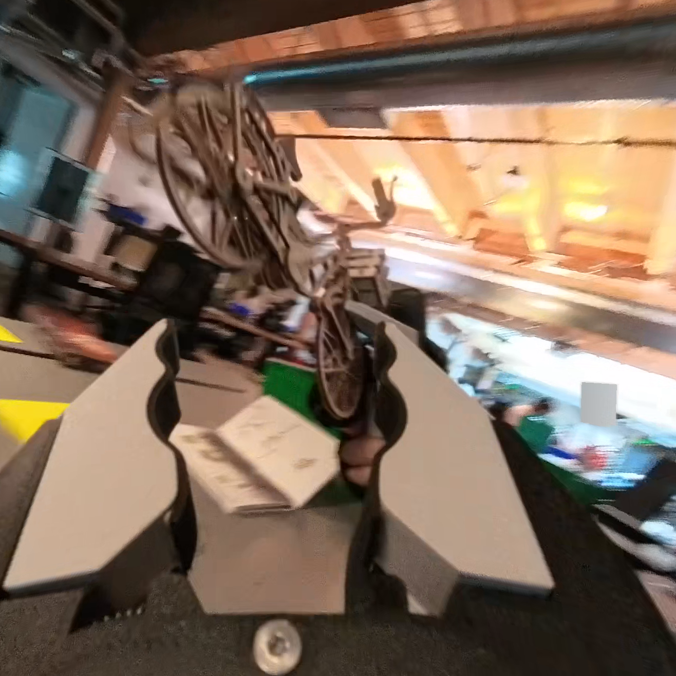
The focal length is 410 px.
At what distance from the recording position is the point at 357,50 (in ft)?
10.31

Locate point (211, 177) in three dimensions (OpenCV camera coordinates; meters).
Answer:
(-0.048, -0.059, 0.153)

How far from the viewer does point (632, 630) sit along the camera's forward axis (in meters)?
0.06

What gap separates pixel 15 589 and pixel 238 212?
141mm

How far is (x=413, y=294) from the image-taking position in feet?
1.23

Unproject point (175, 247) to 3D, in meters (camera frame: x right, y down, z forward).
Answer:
(-0.882, -0.479, 2.149)

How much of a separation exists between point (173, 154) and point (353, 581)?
31.7cm

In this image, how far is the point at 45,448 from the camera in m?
0.07

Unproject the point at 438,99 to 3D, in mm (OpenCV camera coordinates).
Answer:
(633, -1569, 2994)

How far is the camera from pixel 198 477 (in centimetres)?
37.0

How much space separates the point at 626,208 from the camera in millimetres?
5213

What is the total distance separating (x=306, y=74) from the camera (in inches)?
134.03

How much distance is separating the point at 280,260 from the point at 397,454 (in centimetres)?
11.7

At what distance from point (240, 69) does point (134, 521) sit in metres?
4.69

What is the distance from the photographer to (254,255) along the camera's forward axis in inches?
6.74

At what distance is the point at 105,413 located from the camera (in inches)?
3.32
